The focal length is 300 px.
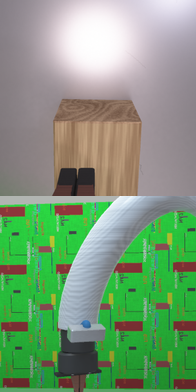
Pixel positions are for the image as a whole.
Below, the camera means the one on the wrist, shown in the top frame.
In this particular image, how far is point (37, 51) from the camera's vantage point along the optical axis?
201 mm

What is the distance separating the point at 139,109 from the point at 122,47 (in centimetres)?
4.5

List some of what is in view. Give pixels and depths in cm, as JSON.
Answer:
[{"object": "cube", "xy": [99, 143], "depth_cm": 16.6}]

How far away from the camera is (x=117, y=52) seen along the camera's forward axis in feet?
0.663

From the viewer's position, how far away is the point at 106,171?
0.171 meters

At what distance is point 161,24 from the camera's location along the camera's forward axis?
0.198 m

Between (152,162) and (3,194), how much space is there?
11.6cm

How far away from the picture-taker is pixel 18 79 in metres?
0.206

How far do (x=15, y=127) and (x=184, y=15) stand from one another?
0.457 ft

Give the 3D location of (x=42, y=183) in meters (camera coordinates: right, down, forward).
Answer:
(-0.042, 0.064, 0.226)

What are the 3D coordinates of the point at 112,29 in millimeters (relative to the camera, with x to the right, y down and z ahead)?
(9, -45, 198)

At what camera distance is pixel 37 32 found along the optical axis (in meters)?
0.198

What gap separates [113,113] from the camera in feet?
0.587

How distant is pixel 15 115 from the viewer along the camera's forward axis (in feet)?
0.697
